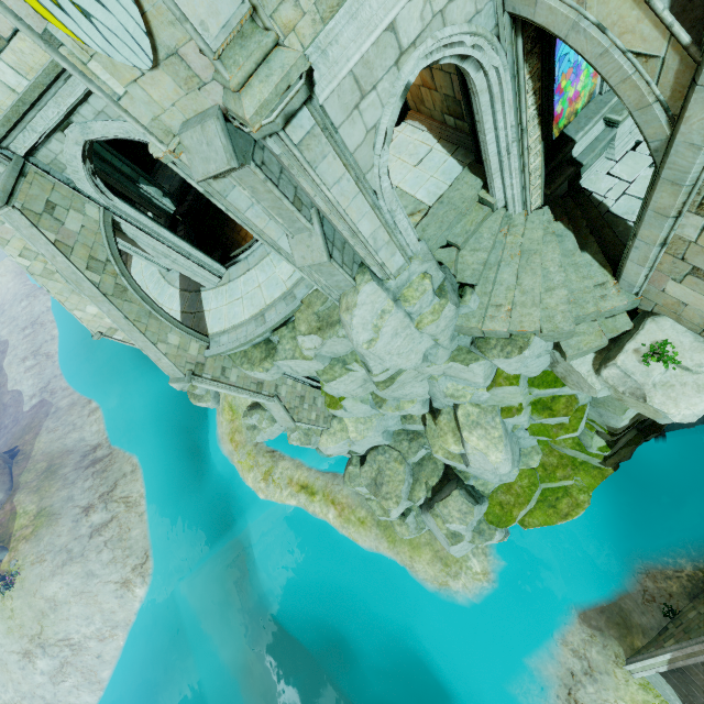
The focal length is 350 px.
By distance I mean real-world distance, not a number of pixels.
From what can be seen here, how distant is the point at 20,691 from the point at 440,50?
160 feet

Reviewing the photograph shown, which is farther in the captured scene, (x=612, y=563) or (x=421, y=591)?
(x=421, y=591)

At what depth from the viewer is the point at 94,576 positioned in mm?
30312

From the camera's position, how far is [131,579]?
1212 inches

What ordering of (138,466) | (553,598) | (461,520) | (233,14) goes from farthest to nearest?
1. (138,466)
2. (553,598)
3. (461,520)
4. (233,14)

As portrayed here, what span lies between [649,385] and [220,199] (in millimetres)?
10457

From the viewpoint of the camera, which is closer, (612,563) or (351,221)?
(351,221)

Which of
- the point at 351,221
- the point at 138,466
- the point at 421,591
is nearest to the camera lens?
the point at 351,221

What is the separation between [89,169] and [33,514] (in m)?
38.4

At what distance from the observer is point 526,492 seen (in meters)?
17.3

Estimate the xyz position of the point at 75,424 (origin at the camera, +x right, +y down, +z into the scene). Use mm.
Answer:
(-32322, 8418, 41125)

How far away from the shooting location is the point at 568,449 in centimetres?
1689

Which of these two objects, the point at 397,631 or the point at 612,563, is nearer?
the point at 612,563

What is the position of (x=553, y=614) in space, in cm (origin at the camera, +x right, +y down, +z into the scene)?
(1046, 1359, 1823)

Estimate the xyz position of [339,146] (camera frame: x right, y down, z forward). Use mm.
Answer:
(-198, -3205, 5500)

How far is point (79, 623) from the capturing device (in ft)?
96.7

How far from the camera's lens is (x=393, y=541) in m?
22.2

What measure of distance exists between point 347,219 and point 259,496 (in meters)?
27.0

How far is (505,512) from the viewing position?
57.1 ft

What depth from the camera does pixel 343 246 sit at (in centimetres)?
794

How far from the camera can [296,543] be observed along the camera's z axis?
26438 millimetres

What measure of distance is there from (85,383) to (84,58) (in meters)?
53.4

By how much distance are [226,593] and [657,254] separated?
1490 inches
